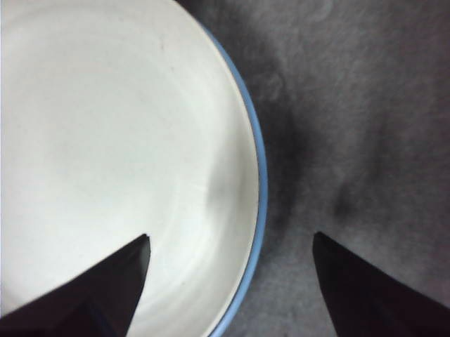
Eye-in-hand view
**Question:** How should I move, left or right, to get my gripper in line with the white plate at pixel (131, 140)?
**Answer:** left

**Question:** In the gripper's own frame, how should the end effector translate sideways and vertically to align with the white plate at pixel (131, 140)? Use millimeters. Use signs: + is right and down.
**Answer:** (-55, -24)

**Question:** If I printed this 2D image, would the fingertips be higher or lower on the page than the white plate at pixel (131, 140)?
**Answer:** lower

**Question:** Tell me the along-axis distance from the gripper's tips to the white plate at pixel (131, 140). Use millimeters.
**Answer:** 63

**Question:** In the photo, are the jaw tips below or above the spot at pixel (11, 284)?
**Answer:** above

